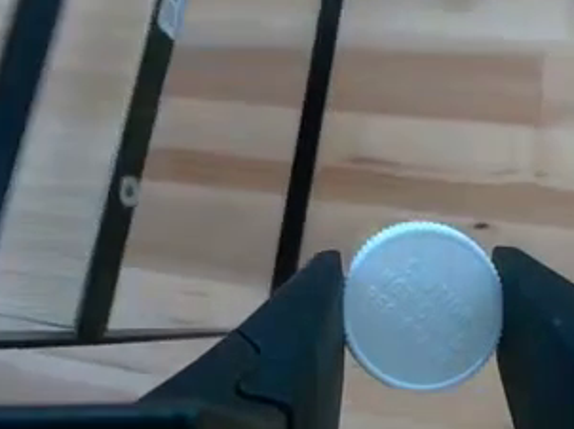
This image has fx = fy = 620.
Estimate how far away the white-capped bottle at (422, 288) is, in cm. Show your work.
Physical size ≈ 2.6 cm
Edge pixels: (422, 223), (422, 390)
Apparent size = 390 - 223 = 167 px
Depth = focal length * physical size / apparent size = 620 * 2.6 / 167 = 9.7 cm
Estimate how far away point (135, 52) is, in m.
0.157
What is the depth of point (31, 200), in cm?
15.2
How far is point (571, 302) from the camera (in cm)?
8.3
